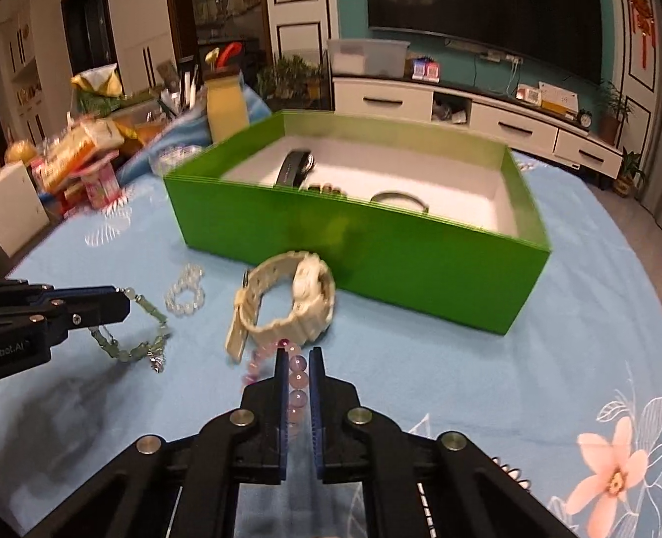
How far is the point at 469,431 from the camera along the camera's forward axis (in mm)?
139

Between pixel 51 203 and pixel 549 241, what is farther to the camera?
pixel 51 203

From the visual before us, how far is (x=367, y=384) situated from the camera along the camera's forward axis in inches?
6.45

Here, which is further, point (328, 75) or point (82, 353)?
point (328, 75)

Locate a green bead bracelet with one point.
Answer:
(132,338)

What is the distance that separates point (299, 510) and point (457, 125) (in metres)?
1.986

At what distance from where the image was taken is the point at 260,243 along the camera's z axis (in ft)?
0.713

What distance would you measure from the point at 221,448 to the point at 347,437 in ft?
0.104

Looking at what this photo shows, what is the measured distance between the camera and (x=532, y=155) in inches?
61.28

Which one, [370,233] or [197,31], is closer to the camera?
[370,233]

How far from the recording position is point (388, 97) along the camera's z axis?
159.7 centimetres

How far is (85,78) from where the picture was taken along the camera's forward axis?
0.392 m

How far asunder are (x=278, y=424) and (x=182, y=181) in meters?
0.197

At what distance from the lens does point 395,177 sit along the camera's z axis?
35.0 cm

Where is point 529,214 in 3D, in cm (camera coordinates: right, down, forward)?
(14.1, -3.9, 18.0)

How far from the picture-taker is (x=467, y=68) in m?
1.571

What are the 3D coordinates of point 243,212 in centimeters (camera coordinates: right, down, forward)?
(-5.9, -3.9, 20.2)

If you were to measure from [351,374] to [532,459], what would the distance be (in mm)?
125
